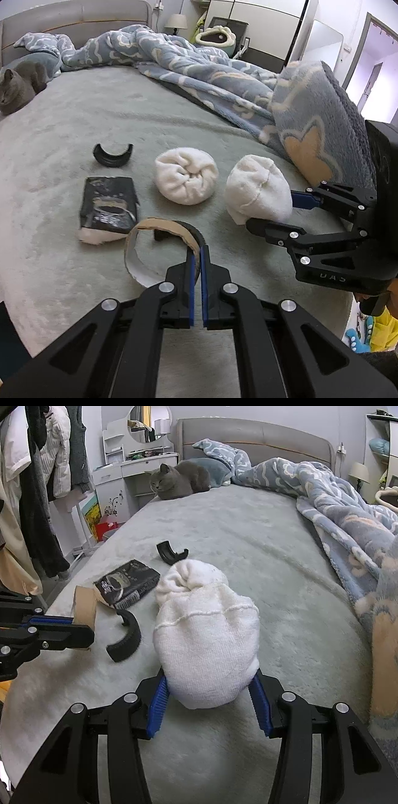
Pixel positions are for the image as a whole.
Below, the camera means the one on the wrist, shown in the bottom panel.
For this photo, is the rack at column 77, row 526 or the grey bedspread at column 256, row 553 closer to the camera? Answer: Closer: the grey bedspread
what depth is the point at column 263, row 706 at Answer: Close to 7.2 centimetres.
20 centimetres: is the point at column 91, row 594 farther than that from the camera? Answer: nope
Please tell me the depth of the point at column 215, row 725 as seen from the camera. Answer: About 10.7 centimetres.
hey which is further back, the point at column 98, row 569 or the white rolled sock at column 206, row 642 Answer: Farther: the point at column 98, row 569
